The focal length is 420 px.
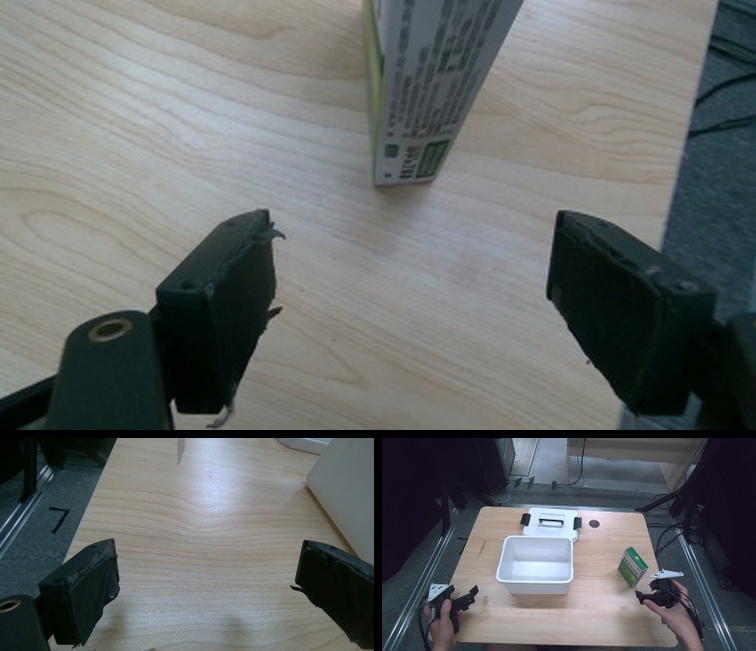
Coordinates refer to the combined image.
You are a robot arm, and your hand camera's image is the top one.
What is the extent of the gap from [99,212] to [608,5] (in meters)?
0.266

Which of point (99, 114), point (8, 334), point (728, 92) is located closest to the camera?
point (8, 334)

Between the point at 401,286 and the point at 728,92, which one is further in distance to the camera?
the point at 728,92

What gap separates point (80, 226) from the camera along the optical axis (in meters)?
0.169

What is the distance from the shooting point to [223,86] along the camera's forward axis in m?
0.190

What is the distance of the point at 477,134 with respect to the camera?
0.634ft

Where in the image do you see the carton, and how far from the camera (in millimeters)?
(437, 70), 102 millimeters

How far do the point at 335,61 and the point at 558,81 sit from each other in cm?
10.9

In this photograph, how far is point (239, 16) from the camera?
0.200 metres

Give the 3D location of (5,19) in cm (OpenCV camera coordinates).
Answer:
(-17.1, -8.9, 19.0)

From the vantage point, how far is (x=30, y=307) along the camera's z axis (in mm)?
160

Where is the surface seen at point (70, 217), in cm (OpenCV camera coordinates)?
(-12.6, 0.1, 17.0)

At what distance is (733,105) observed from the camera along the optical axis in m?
0.947

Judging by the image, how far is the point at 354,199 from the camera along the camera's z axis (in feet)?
0.593

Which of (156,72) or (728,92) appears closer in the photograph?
(156,72)

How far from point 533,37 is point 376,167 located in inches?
4.58

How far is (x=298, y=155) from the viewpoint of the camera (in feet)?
0.604

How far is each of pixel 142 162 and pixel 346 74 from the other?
98mm
